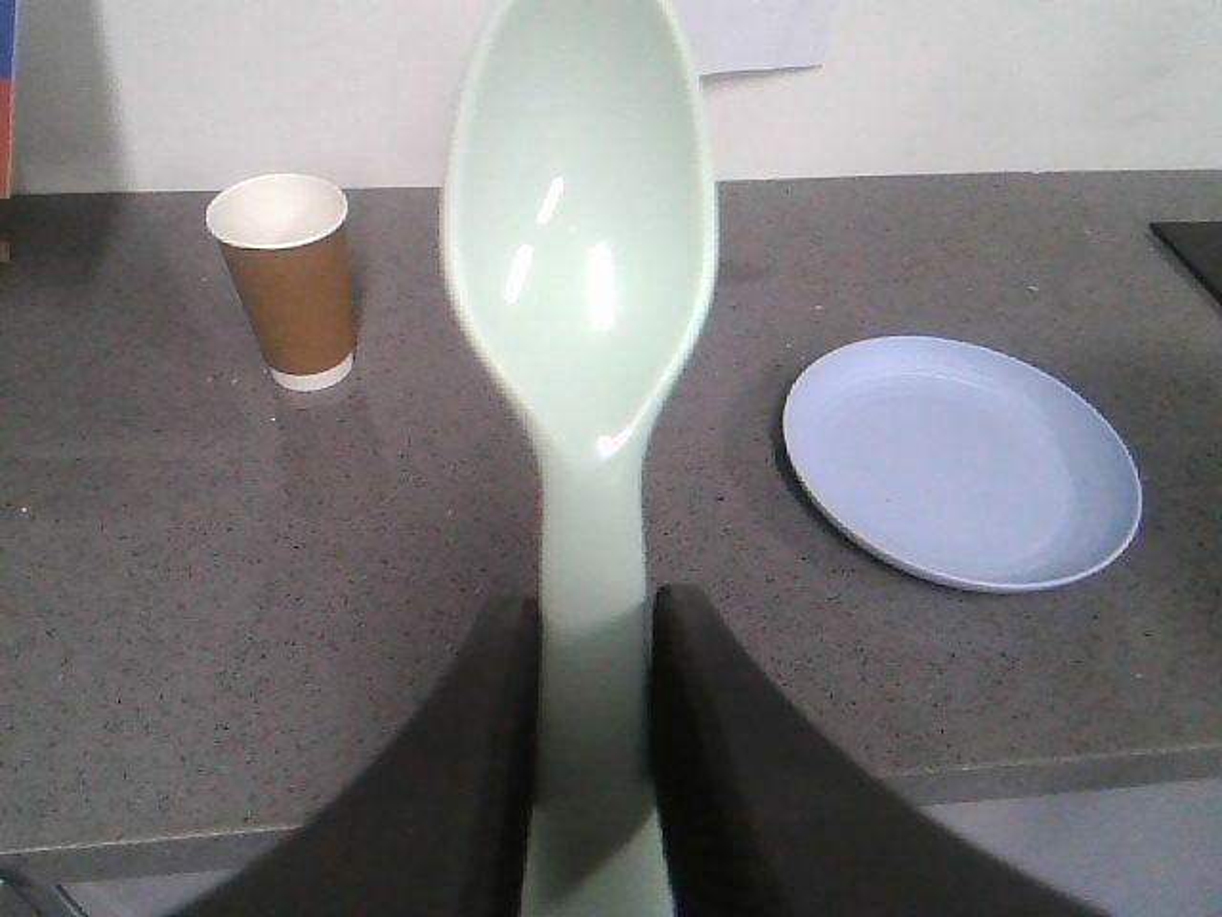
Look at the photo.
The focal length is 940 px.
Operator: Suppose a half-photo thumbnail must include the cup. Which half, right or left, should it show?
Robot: left
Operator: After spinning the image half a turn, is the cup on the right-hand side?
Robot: yes
